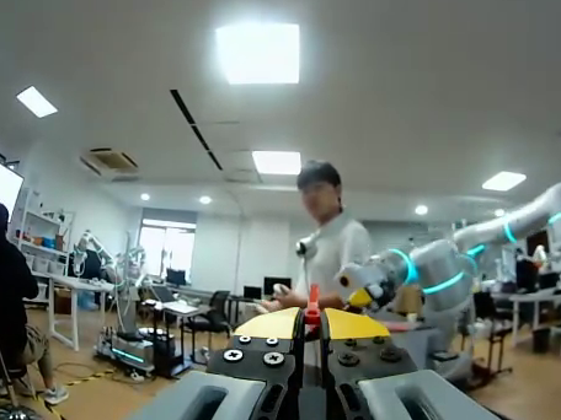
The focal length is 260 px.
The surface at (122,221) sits 531.4 cm from the camera.
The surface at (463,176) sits 330.4 cm from the camera.
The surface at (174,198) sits 490.5 cm from the camera.
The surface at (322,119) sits 245.7 cm from the camera.
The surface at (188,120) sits 256.4 cm from the camera.
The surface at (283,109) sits 236.2 cm from the camera.
